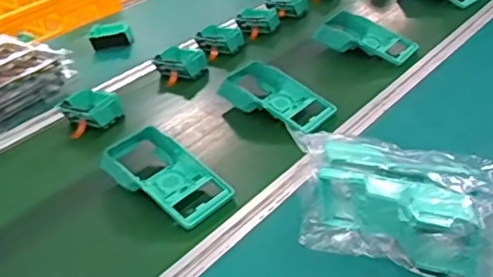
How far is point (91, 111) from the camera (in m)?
0.90
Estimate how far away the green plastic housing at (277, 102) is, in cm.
91.1
